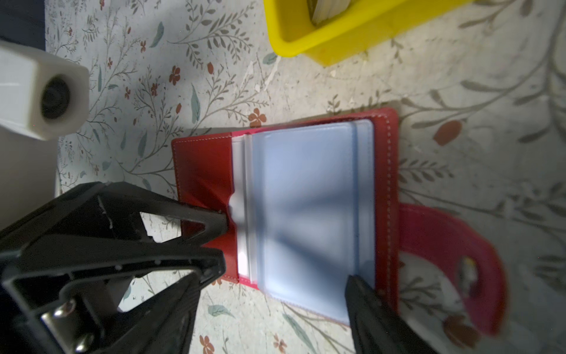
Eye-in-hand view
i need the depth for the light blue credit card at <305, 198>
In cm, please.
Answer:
10.9 cm
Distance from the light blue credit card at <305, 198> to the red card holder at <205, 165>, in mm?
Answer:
87 mm
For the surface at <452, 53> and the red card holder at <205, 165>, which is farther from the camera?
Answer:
The red card holder at <205, 165>
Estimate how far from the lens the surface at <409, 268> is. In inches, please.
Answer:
3.7 in
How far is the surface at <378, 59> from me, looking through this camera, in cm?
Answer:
9.7 cm
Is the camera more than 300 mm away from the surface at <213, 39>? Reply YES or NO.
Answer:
NO
